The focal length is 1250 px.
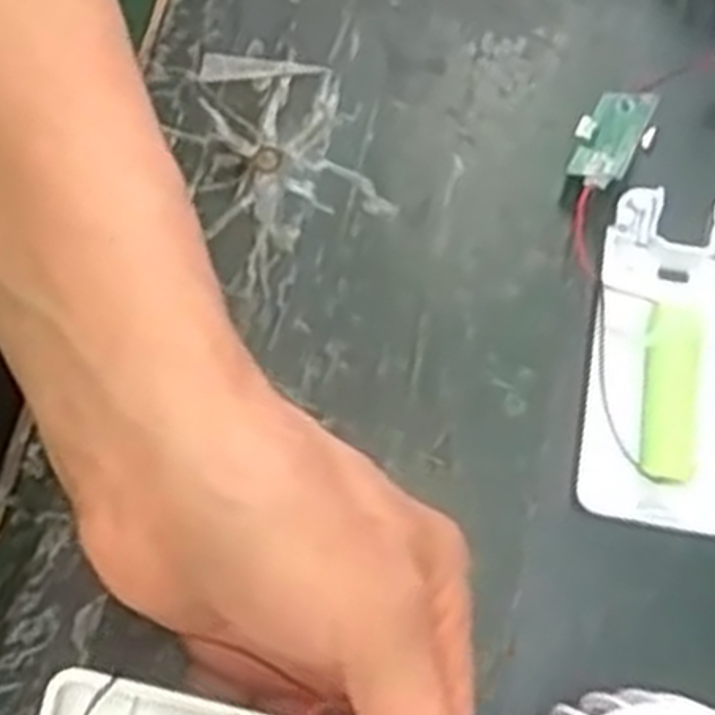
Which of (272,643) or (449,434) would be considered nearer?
(272,643)

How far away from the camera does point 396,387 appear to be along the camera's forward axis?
0.358 meters

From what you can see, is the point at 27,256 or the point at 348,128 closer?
the point at 27,256

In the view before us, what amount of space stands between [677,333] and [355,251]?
9.5cm

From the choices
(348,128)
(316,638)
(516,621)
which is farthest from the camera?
(348,128)

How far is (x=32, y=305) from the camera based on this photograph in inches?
11.29

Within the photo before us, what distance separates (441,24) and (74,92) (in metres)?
0.136

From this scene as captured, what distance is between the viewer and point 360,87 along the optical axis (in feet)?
1.254

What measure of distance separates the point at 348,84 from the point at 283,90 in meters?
0.020

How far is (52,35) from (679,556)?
215 millimetres

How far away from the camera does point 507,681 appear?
339mm

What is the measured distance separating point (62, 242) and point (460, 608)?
0.121 m

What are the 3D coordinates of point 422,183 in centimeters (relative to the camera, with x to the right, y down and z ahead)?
(2.0, -5.3, 37.6)

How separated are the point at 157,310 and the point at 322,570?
6.6 centimetres

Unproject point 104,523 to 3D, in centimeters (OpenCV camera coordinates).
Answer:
(-5.4, 3.5, 27.2)

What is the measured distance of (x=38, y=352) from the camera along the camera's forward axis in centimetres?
28.4

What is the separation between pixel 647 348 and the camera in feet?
1.151

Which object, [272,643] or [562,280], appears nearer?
[272,643]

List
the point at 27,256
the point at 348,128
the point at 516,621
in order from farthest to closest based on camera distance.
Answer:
the point at 348,128, the point at 516,621, the point at 27,256

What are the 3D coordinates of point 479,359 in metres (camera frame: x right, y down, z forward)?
(0.035, 0.000, 0.361)

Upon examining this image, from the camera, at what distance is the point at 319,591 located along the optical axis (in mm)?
253

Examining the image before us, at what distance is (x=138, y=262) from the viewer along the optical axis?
0.276m

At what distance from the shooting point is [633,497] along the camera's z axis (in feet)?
1.116
